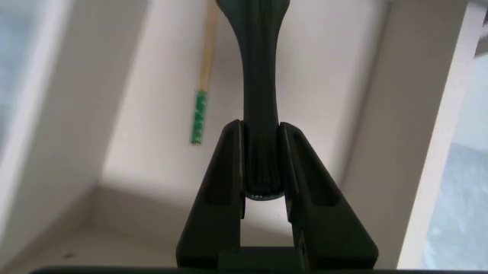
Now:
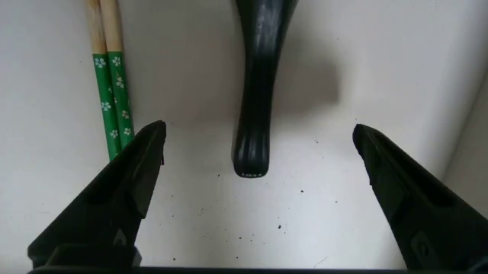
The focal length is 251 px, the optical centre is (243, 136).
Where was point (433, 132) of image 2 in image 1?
[337, 141]
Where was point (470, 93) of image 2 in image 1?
[351, 122]
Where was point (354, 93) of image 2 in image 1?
[297, 116]
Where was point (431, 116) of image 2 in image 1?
[336, 133]
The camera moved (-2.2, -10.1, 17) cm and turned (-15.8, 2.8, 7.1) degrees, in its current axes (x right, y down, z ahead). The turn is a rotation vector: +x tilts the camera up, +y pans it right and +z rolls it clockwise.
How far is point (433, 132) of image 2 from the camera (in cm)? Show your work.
Match in image 1: (337, 141)
Lens distortion: small
Without the rotation = (337, 141) rotated by (15.8, -2.8, -7.1) degrees = (322, 60)
Disparity in x = 322 - 433 = -111 px
Pixels from centre = 322 - 243 = 79 px
Depth = (focal length × move right - pixels from centre × move ahead) / disparity = (251 × (-2.2) - 79 × 17) / (-111) = (-552.2 - 1343) / (-111) = -1895.2 / (-111) = 17.1 cm
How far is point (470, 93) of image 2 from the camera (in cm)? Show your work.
Match in image 1: (351, 122)
Lens distortion: small
Without the rotation = (351, 122) rotated by (15.8, -2.8, -7.1) degrees = (336, 37)
Disparity in x = 336 - 470 = -134 px
Pixels from centre = 336 - 243 = 93 px
Depth = (focal length × move right - pixels from centre × move ahead) / disparity = (251 × (-2.2) - 93 × 17) / (-134) = (-552.2 - 1581) / (-134) = -2133.2 / (-134) = 15.9 cm
